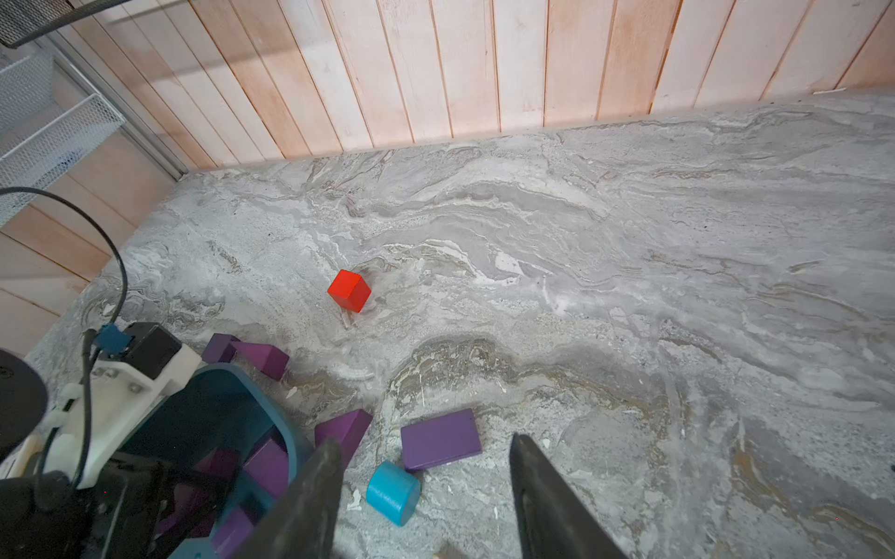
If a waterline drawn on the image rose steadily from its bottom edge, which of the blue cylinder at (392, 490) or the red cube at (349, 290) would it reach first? the blue cylinder
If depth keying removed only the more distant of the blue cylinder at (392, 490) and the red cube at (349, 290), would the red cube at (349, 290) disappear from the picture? yes
